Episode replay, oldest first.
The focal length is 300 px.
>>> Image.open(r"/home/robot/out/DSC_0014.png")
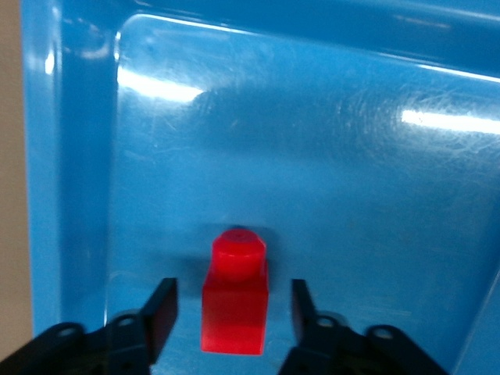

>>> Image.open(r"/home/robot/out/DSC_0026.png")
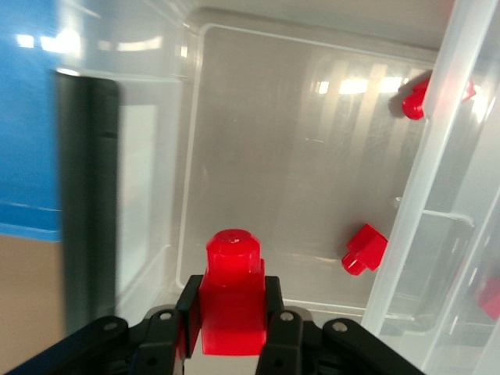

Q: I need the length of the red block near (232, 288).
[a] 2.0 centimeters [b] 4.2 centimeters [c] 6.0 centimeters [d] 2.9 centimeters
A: c
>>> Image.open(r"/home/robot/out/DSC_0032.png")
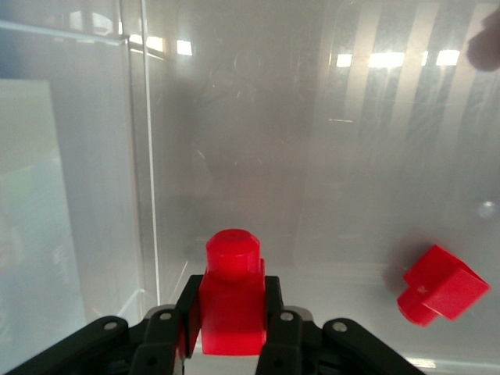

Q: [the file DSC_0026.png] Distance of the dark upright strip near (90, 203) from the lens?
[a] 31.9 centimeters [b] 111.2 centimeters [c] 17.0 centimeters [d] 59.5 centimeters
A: c
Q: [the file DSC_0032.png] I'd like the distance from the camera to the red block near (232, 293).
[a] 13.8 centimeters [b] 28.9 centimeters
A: a
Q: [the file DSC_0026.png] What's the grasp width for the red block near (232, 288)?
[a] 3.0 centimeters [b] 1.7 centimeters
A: a
